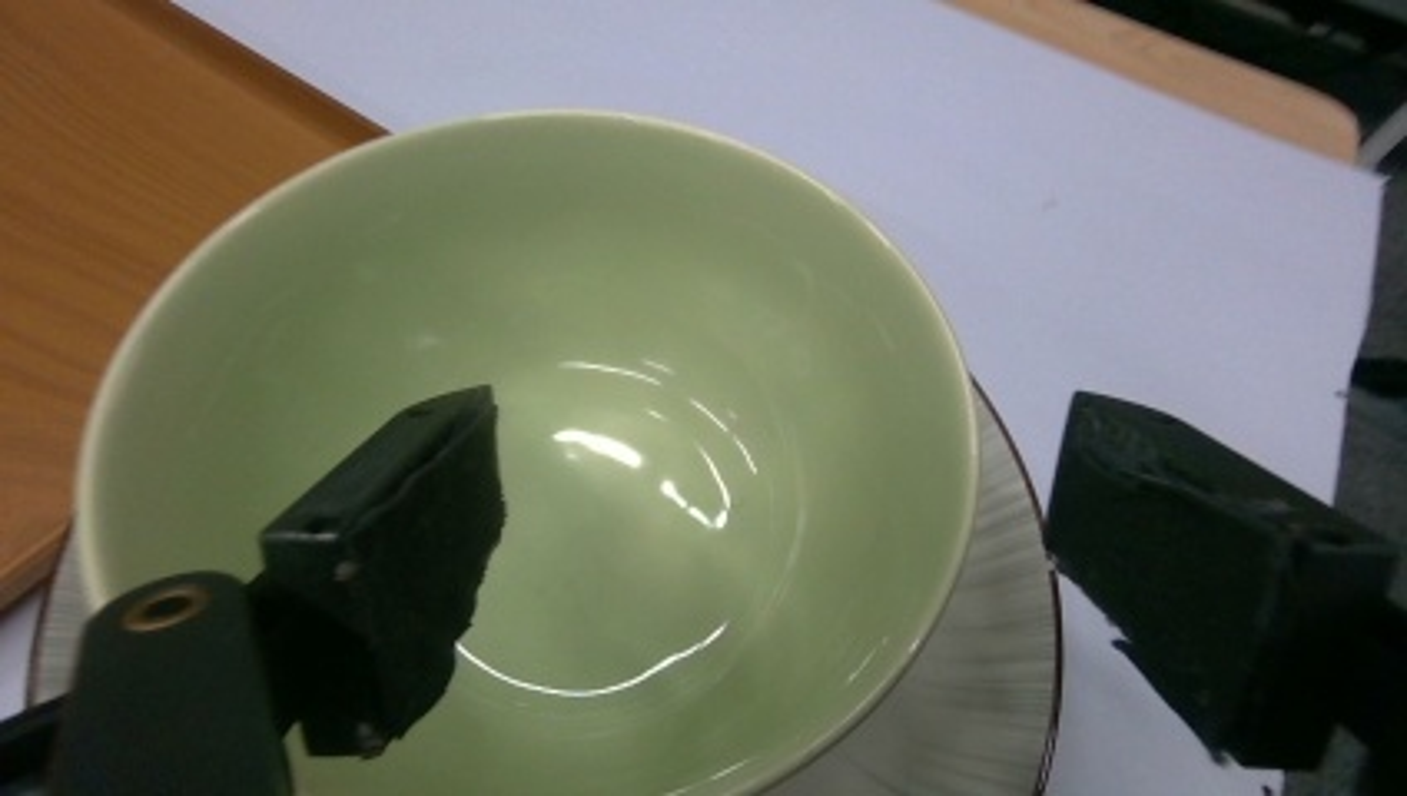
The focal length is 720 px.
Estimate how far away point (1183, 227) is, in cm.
25.3
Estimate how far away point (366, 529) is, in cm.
6.5
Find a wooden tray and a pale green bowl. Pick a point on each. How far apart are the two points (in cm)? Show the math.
Wooden tray: pixel (157, 124), depth ≈ 22.7 cm
Pale green bowl: pixel (589, 260), depth ≈ 15.4 cm
Gap across the image ≈ 15.9 cm
Depth gap = 22.7 − 15.4 = 7.3 cm
Total distance = √(gap across the image² + depth gap²) = √(15.9² + 7.3²) = 17.5 cm
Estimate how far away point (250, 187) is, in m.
0.21
